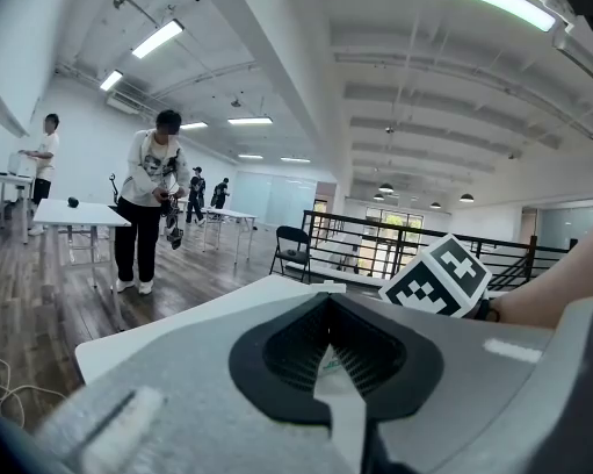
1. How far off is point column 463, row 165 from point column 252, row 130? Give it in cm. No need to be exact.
~700 centimeters
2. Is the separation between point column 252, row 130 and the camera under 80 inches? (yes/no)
No.
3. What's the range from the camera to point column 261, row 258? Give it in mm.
The depth is 3289 millimeters.
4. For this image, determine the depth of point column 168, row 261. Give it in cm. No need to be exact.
It's about 230 centimeters away.
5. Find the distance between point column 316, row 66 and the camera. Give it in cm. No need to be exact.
Close to 146 centimeters.
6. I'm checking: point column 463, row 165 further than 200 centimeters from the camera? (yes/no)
Yes.
